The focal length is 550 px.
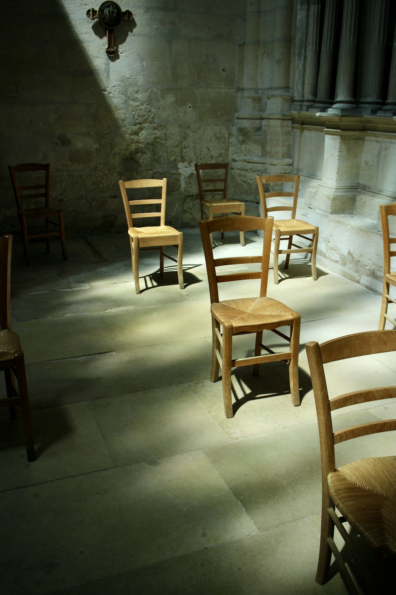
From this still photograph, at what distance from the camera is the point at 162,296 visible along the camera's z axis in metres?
4.43

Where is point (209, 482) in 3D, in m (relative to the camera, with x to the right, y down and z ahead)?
(0.05, 0.76, 2.27)

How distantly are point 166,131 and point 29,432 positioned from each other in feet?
16.0

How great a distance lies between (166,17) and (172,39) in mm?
238

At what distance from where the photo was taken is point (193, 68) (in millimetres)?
6402

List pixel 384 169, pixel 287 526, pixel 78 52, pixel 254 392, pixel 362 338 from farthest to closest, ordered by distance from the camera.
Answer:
pixel 78 52, pixel 384 169, pixel 254 392, pixel 287 526, pixel 362 338

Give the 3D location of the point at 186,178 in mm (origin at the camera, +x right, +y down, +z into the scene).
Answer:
(-144, -1466, 6770)

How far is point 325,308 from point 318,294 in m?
0.32

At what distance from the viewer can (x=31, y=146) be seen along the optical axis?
5973 millimetres

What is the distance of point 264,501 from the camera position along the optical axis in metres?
2.16

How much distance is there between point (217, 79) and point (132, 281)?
3124 millimetres

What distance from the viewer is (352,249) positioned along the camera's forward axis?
193 inches

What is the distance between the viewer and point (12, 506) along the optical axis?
2.12 metres

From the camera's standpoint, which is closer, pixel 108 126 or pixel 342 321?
pixel 342 321

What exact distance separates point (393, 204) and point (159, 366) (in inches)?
72.8

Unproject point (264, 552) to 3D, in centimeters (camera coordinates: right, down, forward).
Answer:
(23, 89, 191)

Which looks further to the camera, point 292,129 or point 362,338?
point 292,129

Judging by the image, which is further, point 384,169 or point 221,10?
point 221,10

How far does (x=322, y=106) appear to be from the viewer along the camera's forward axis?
5.85m

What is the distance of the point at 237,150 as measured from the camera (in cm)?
683

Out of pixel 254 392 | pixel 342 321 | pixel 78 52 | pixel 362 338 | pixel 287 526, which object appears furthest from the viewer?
pixel 78 52

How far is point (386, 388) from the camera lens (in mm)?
1690

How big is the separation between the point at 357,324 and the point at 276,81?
139 inches
